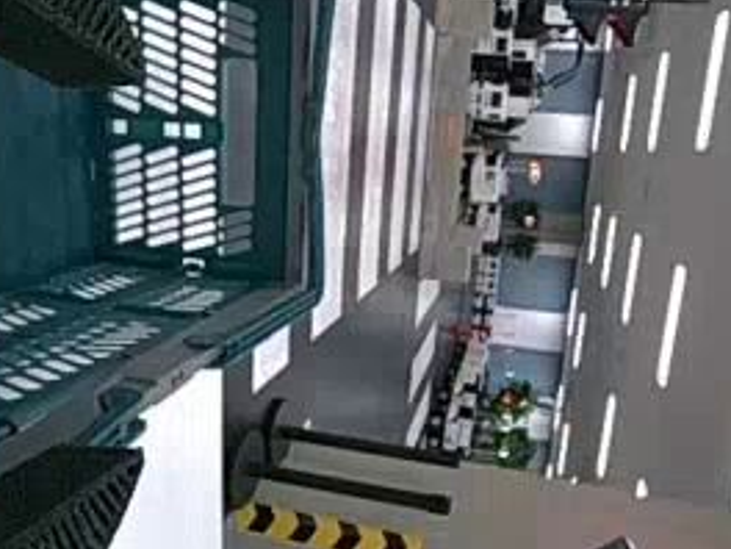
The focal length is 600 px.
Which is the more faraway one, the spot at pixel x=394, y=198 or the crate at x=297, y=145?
the spot at pixel x=394, y=198

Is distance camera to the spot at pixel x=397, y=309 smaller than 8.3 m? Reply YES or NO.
YES

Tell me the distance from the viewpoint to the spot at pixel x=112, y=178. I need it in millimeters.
389 mm

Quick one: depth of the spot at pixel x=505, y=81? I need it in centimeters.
880.6 cm

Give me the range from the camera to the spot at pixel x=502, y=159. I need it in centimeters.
942.0 cm

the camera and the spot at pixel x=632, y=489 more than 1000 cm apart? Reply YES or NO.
NO

